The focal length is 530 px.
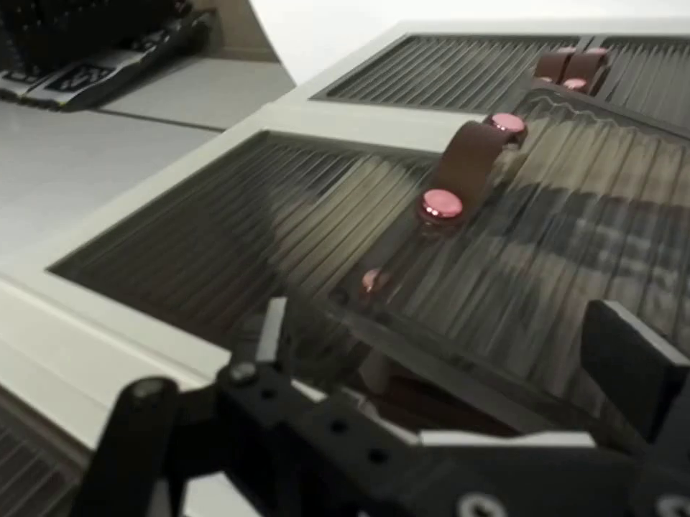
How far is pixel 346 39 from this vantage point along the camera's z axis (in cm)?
71.7

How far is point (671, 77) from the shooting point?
0.422 m

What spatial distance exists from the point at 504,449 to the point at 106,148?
1.369 meters

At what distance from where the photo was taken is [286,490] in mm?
99

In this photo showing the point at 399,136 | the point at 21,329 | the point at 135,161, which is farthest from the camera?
the point at 135,161

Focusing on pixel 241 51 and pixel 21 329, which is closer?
pixel 21 329

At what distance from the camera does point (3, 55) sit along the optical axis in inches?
57.72

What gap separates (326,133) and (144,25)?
66.02 inches

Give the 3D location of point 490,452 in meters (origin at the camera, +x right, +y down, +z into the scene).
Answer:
(0.026, 0.035, 0.095)

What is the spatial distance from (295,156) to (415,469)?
1.152 ft

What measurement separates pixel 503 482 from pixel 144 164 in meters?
1.202

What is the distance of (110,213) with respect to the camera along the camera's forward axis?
342 millimetres

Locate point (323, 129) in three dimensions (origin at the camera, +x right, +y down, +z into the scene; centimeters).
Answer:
(-1.8, -10.6, 43.2)

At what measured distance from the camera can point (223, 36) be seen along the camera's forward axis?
188.4 centimetres

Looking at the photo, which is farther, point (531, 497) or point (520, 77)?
point (520, 77)

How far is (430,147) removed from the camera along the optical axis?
0.371 meters

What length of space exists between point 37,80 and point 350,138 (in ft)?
5.589

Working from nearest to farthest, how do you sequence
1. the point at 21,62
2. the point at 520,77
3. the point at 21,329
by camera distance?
the point at 21,329, the point at 520,77, the point at 21,62

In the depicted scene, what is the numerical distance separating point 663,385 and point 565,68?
1.218 feet

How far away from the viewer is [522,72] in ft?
1.556

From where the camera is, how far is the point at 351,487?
0.266 feet

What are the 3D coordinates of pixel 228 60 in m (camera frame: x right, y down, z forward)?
(-0.394, -0.669, 1.772)

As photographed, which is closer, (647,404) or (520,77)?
(647,404)
